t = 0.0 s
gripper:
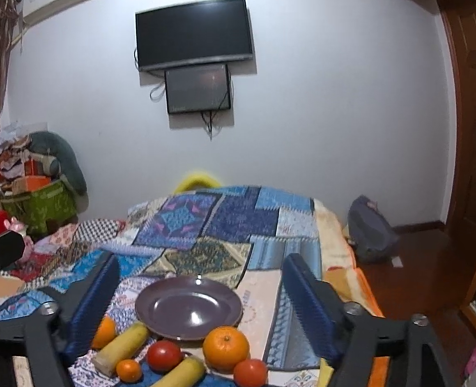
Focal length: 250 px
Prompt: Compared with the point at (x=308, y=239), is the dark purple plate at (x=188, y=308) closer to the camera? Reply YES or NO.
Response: YES

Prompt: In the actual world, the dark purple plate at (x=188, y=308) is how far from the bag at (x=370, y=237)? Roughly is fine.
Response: Approx. 1.4 metres

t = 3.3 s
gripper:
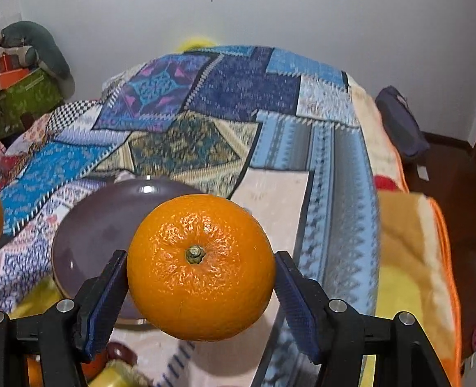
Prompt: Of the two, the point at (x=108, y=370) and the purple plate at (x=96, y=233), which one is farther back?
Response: The purple plate at (x=96, y=233)

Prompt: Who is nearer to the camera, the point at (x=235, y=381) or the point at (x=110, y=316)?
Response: The point at (x=110, y=316)

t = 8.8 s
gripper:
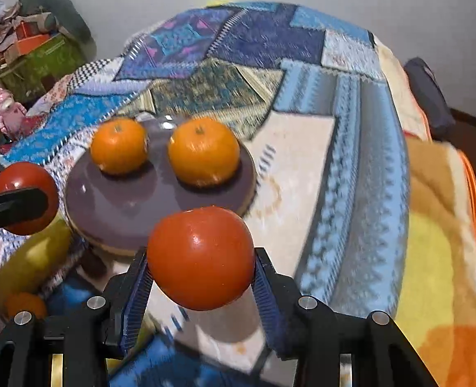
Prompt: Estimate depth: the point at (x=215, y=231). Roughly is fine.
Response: Approx. 0.1 metres

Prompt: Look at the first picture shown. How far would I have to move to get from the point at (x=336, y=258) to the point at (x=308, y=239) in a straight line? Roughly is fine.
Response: Approx. 0.1 metres

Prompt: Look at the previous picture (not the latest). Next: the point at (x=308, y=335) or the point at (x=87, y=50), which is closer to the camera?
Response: The point at (x=308, y=335)

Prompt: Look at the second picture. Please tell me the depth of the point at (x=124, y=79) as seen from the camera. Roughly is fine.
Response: Approx. 0.6 metres

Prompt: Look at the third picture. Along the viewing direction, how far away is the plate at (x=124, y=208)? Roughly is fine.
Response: Approx. 0.2 metres

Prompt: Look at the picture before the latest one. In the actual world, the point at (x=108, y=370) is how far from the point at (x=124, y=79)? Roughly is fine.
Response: Approx. 0.7 metres

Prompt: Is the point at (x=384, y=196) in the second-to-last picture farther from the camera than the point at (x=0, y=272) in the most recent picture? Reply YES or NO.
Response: YES

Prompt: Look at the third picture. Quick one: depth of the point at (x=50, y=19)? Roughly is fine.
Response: Approx. 0.9 metres

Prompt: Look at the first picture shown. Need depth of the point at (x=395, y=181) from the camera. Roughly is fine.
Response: Approx. 1.7 metres

